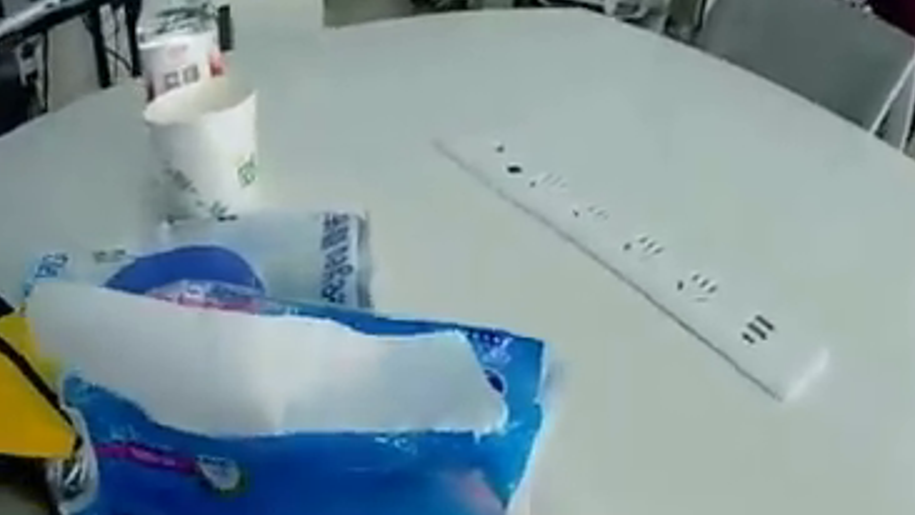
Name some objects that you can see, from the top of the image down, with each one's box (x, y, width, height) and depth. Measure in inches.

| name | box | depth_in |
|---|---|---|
| white paper cup | [145, 78, 113, 140] | 9.5 |
| white power strip | [440, 138, 390, 262] | 10.9 |
| blue white plastic package | [25, 210, 347, 98] | 10.3 |

